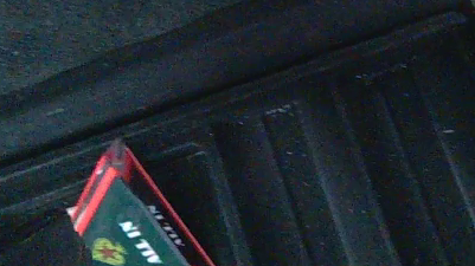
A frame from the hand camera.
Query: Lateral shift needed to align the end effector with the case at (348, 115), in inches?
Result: Something like 0.6 in right.
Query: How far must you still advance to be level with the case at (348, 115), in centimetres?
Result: About 6.8 cm along the axis.
